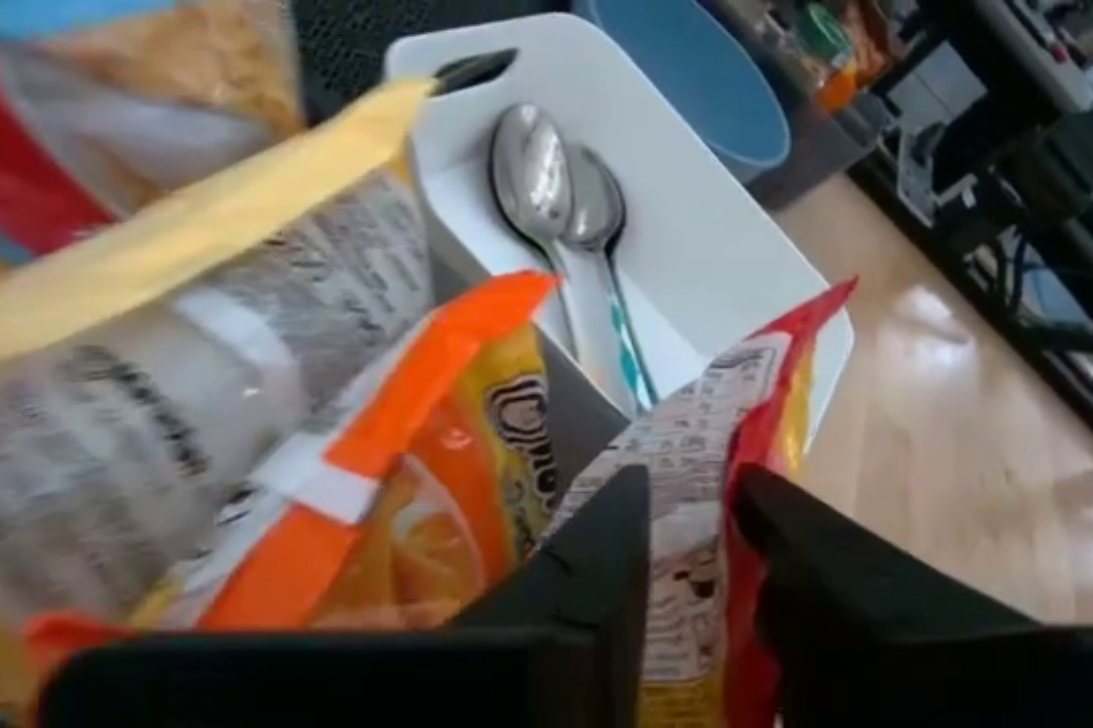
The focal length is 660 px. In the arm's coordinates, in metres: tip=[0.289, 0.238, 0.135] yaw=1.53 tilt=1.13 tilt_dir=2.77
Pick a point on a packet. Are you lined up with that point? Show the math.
Packet: at (173, 336)
Going straight down, the gripper lands at: (686, 485)
Offset right in the image ≈ -0.078 m
Offset up in the image ≈ 0.009 m
Image right, in the arm's axes = (cos(yaw), sin(yaw)) = (cos(1.53), sin(1.53)) = (0.041, 0.999)
Image up, in the arm's axes = (-sin(yaw), cos(yaw)) = (-0.999, 0.041)
Move = offset right × image right + offset up × image up = -0.078 × (0.041, 0.999) + 0.009 × (-0.999, 0.041) = (-0.012, -0.078) m
Target = tip + move = (0.289, 0.238) + (-0.012, -0.078) = (0.277, 0.160) m
Length of the move = √((-0.012)² + (-0.078)²) = 0.079 m
Lined up (within 0.02 m)? 0.079 ≥ 0.02, so no
